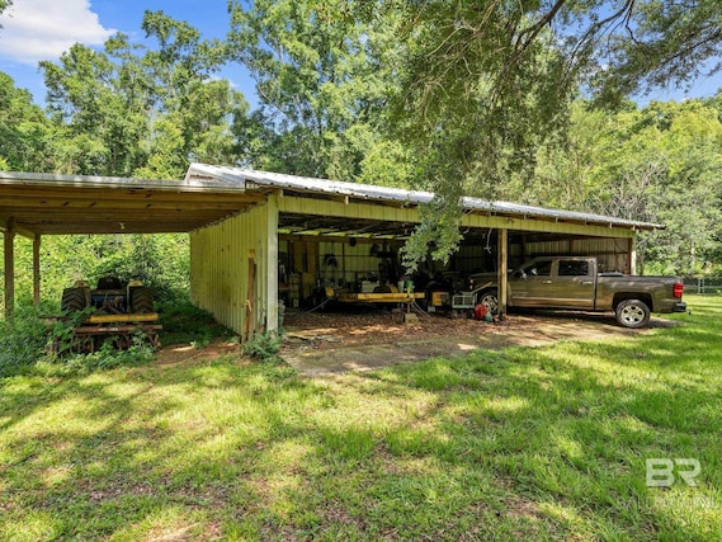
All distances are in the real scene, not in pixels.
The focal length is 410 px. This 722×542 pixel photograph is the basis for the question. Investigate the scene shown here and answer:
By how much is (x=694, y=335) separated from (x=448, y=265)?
857cm

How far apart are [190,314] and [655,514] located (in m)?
10.3

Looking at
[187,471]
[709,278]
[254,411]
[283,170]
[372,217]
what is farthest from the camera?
[283,170]

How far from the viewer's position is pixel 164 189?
5405 mm

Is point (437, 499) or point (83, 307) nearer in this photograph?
point (437, 499)

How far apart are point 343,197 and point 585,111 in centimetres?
431

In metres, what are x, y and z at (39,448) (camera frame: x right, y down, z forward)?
(-2.59, 1.43, 3.35)

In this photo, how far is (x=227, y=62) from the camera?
29.0 m

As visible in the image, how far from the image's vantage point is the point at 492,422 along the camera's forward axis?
3751mm

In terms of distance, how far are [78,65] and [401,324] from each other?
27.2 meters

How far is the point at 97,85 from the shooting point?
25139mm

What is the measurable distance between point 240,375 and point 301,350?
140 centimetres

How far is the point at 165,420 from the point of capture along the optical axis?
3871 mm

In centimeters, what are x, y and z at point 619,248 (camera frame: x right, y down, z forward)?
(782, -69, 1227)

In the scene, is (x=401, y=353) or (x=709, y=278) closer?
(x=401, y=353)

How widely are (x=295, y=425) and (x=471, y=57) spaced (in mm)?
4966

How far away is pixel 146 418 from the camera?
396 cm

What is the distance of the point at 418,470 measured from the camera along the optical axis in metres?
2.92

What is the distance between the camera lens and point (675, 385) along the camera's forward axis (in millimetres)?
4714

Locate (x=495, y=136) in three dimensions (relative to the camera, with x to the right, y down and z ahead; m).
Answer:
(2.09, -2.09, 6.34)

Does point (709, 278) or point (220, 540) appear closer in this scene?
point (220, 540)

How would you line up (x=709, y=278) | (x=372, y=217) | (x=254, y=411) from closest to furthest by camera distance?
(x=254, y=411)
(x=372, y=217)
(x=709, y=278)

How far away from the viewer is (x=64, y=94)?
25.4m
